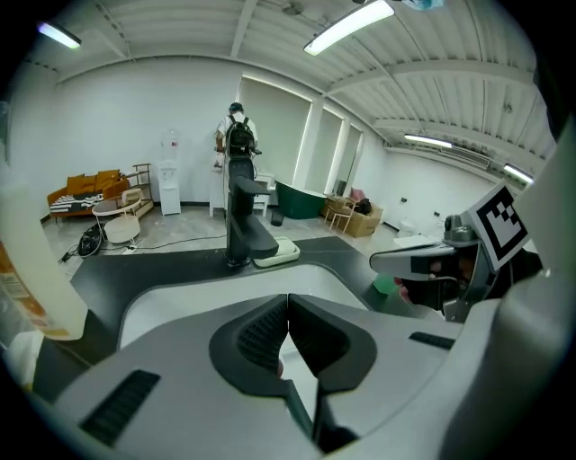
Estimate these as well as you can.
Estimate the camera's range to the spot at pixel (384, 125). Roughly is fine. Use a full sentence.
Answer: The camera sees the spot at pixel (384, 125) at a depth of 2.9 m.
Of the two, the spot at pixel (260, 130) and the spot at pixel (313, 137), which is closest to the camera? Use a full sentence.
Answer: In the comparison between the spot at pixel (260, 130) and the spot at pixel (313, 137), the closer to the camera is the spot at pixel (260, 130).
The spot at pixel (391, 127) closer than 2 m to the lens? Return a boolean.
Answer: false
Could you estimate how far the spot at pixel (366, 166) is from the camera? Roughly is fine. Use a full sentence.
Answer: Judging by eye, the spot at pixel (366, 166) is 4.2 m from the camera.
